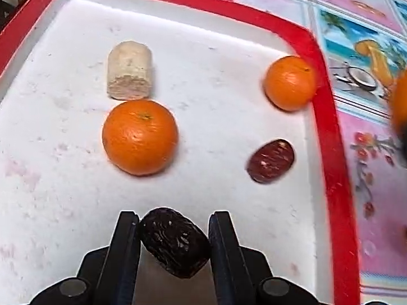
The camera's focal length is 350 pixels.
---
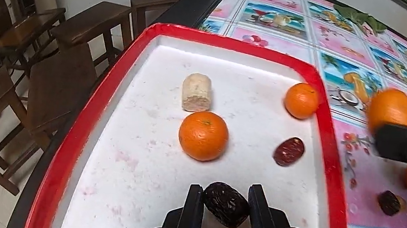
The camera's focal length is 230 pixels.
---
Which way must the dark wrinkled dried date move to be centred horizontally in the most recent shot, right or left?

Left

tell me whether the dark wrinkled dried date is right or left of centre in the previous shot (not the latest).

Right

